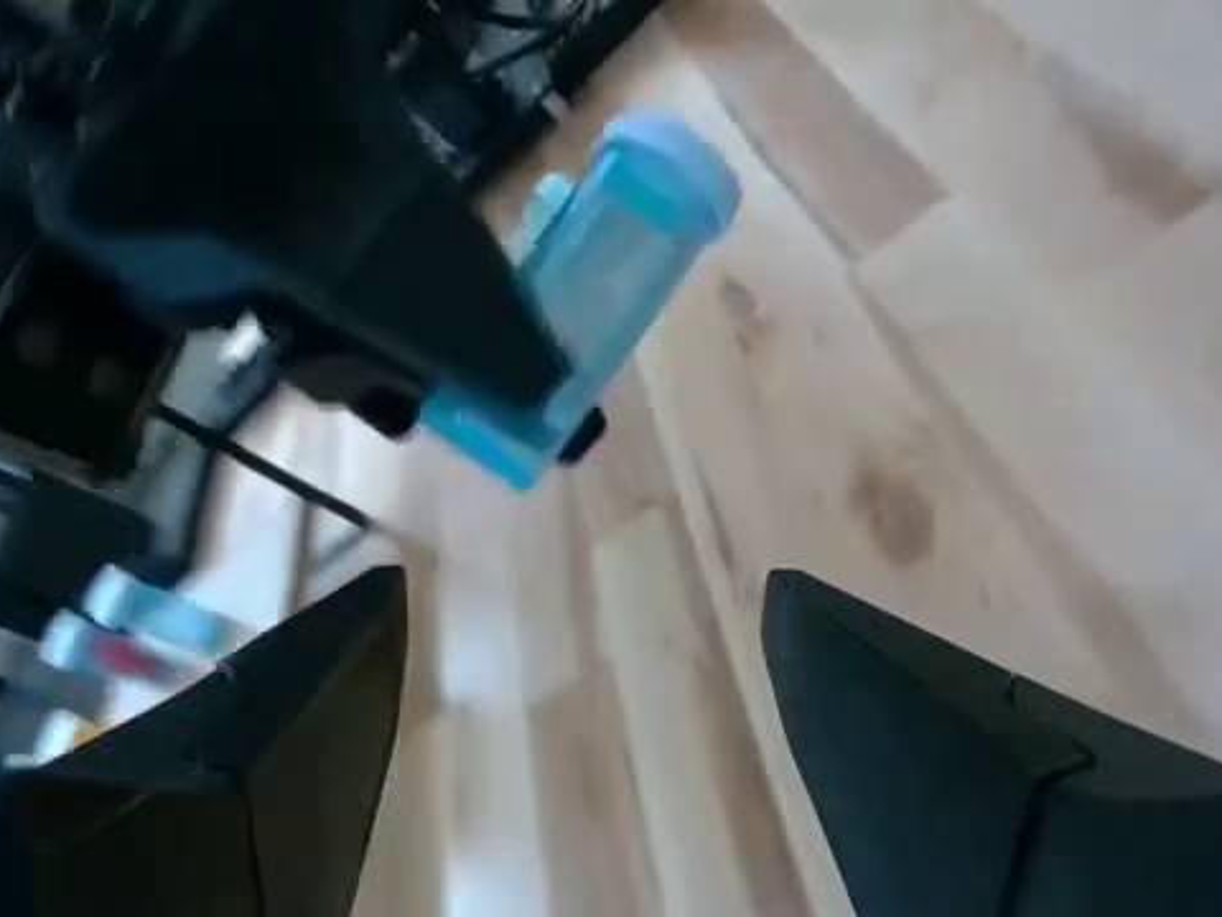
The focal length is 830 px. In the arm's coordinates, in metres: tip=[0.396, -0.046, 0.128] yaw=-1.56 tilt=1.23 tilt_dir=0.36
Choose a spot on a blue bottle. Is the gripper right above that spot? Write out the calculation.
Blue bottle: pixel (604, 227)
Spot straight below the gripper: (1004, 846)
Offset right in the image ~ 0.018 m (measured in the arm's xy plane; from this camera angle, the point appears left of the landing spot)
Offset up in the image ~ 0.056 m
Image right, in the arm's axes = (cos(yaw), sin(yaw)) = (cos(-1.56), sin(-1.56)) = (0.011, -1.000)
Image up, in the arm's axes = (-sin(yaw), cos(yaw)) = (1.000, 0.011)
Move = offset right * image right + offset up * image up = 0.018 * (0.011, -1.000) + 0.056 * (1.000, 0.011) = (0.056, -0.017) m
Goal = tip + move = (0.396, -0.046) + (0.056, -0.017) = (0.452, -0.063) m
Length of the move = sqrt(0.056**2 + (-0.017)**2) = 0.059 m
Lined up (within 0.02 m)? 0.059 >= 0.02, so no
